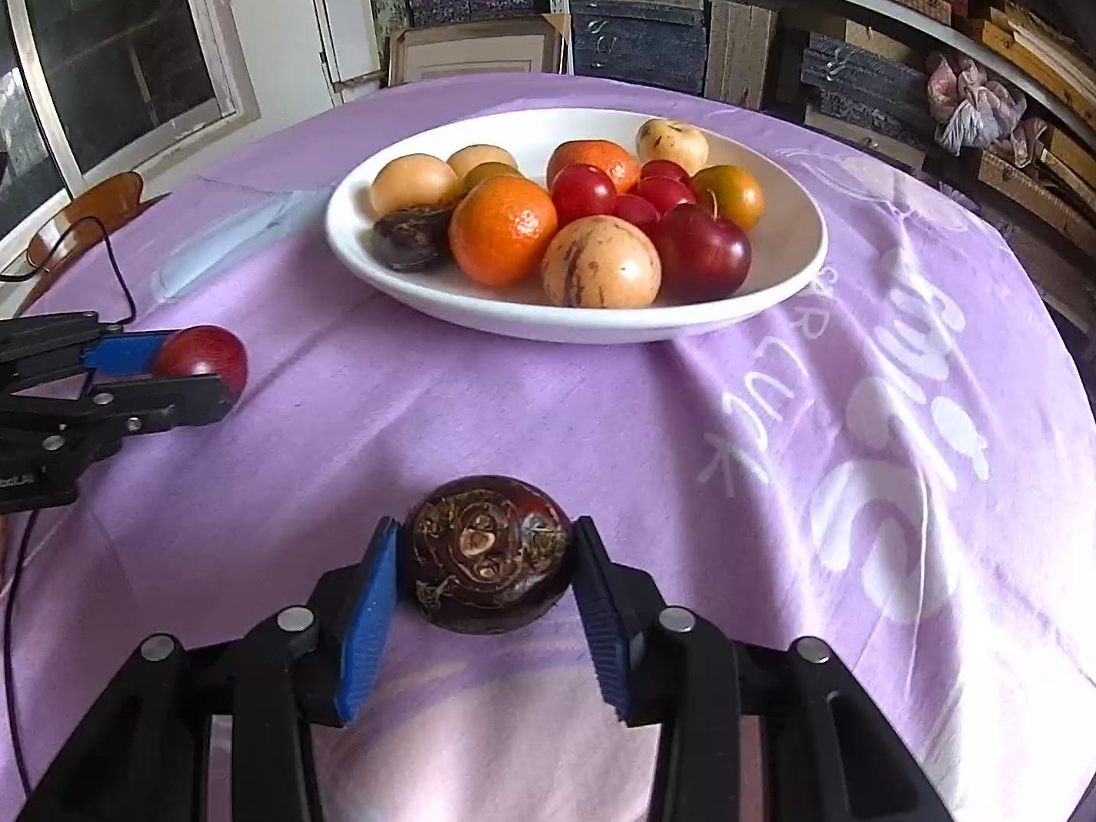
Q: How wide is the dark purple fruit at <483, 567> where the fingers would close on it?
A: 1.5 inches
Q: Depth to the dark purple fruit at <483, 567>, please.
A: 3.9 inches
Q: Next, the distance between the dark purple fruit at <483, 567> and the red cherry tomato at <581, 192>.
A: 5.6 inches
